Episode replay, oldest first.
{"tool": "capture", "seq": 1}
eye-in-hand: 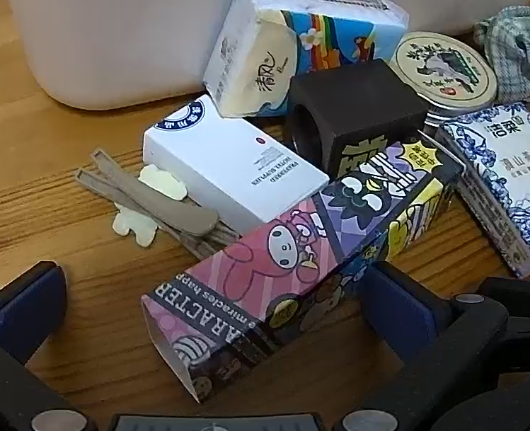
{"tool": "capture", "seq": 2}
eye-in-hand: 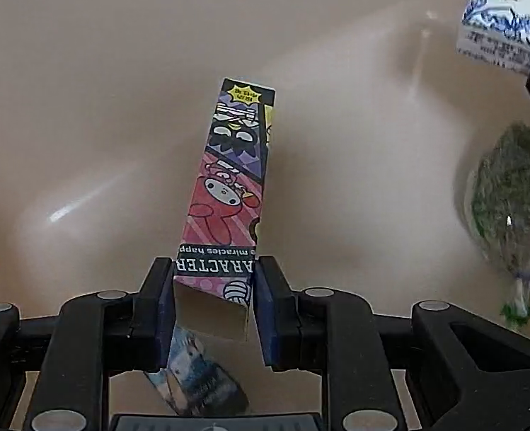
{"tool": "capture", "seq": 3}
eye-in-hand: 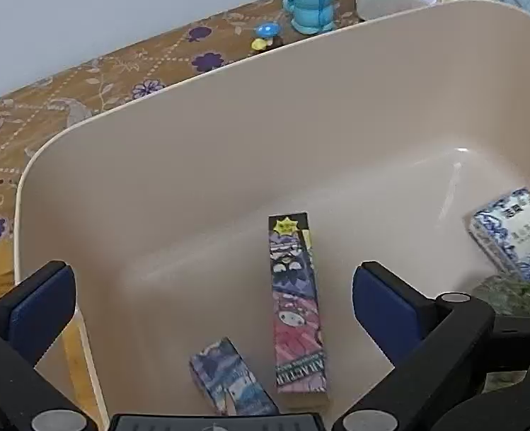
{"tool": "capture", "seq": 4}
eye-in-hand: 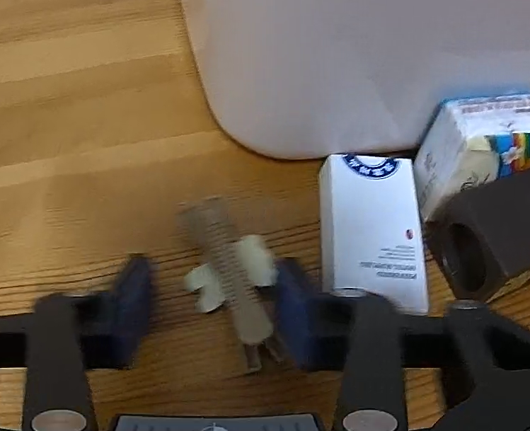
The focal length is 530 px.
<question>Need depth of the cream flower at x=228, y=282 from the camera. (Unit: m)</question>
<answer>0.167</answer>
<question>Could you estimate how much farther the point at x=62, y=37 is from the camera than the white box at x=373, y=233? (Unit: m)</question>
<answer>0.061</answer>
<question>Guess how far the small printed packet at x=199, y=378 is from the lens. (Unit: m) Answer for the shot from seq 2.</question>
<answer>0.182</answer>
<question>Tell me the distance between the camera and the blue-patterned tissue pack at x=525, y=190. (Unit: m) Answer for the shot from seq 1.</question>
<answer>0.168</answer>
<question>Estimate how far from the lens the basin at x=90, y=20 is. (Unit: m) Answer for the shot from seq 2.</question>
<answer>0.185</answer>
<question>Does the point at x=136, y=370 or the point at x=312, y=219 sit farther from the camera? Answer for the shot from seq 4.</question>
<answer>point at x=312, y=219</answer>
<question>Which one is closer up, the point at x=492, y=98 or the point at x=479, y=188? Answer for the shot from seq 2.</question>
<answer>point at x=479, y=188</answer>
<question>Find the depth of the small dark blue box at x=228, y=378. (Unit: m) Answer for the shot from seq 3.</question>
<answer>0.255</answer>
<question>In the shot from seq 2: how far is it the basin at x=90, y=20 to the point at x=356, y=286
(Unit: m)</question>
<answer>0.152</answer>
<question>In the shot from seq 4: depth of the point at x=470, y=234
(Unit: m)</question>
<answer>0.164</answer>
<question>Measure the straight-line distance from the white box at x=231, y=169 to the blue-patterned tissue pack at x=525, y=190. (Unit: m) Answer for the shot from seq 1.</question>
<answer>0.102</answer>
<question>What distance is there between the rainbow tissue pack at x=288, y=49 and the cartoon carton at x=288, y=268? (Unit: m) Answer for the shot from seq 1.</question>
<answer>0.076</answer>
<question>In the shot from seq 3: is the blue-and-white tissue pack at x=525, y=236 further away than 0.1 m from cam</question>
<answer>Yep</answer>
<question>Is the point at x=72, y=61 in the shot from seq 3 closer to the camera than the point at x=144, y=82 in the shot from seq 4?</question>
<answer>Nope</answer>
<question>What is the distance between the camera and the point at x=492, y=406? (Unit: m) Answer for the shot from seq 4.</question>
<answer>0.066</answer>
